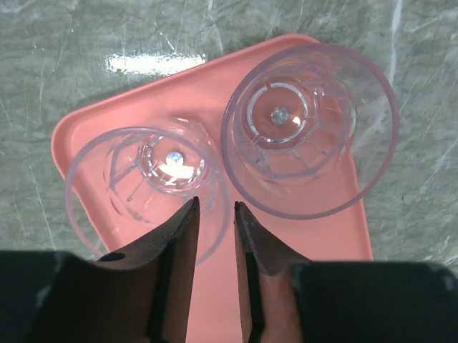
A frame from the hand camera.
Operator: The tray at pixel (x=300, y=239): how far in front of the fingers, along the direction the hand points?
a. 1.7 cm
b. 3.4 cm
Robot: b.
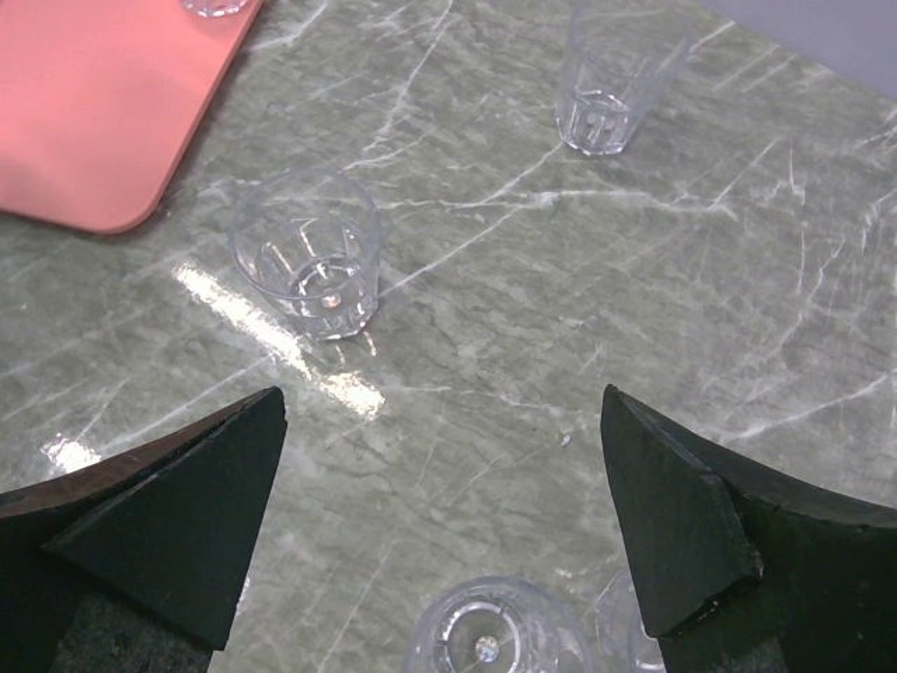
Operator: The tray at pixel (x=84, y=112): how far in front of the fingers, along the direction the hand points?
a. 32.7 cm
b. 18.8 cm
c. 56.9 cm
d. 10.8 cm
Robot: a.
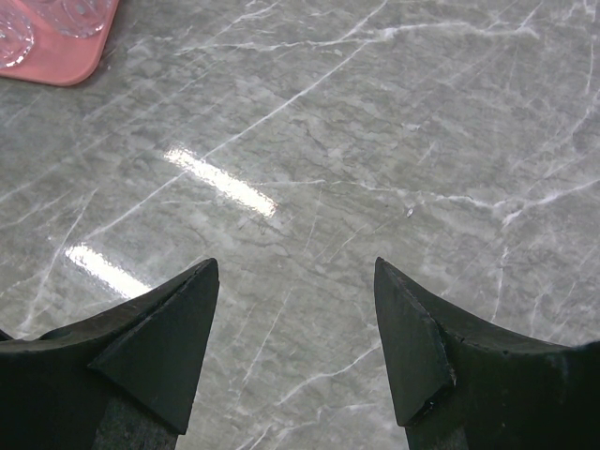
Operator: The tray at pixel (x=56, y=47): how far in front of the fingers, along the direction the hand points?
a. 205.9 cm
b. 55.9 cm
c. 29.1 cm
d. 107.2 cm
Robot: c.
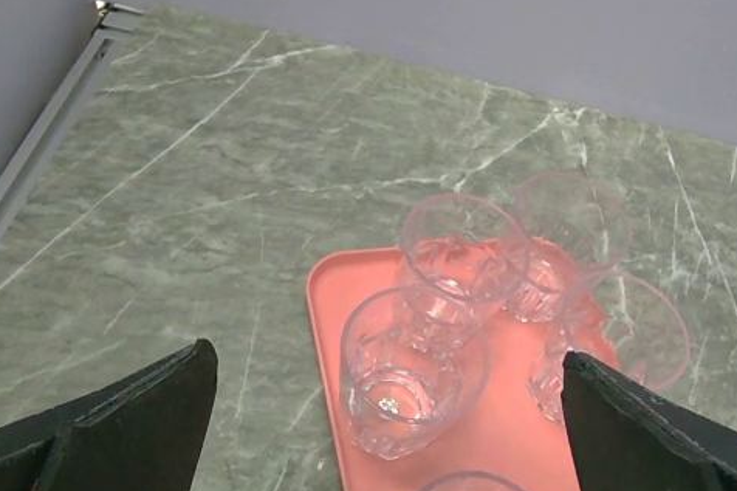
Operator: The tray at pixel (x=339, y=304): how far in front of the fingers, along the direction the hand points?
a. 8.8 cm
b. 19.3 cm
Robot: b.
